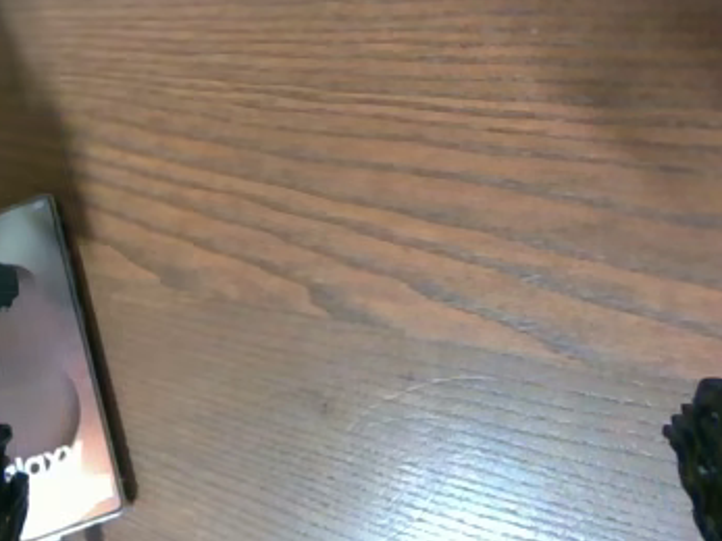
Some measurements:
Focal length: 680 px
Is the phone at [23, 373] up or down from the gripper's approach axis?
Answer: down
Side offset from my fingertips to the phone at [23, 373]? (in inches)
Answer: left: 6
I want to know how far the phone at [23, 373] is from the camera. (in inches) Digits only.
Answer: 13
